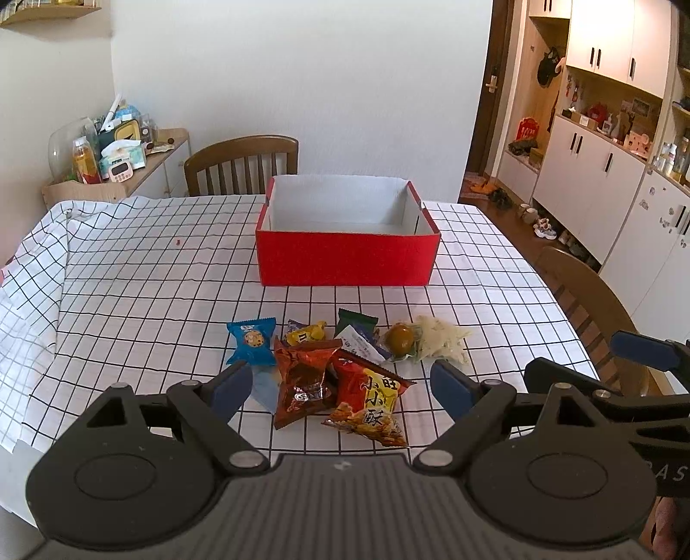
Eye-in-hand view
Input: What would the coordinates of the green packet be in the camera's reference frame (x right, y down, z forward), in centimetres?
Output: 0.6, 4.1, 42.5
